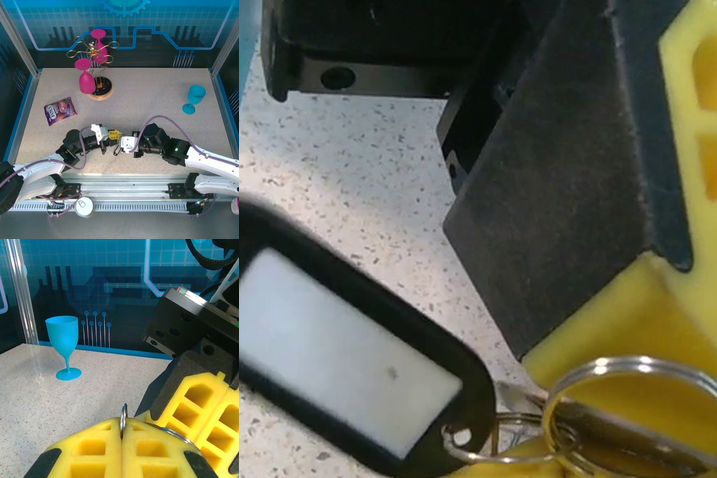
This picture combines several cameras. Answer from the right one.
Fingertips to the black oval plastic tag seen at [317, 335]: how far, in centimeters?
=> 4.4 centimeters.
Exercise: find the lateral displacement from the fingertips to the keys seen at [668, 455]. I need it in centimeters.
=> Right: 1.3 centimeters.
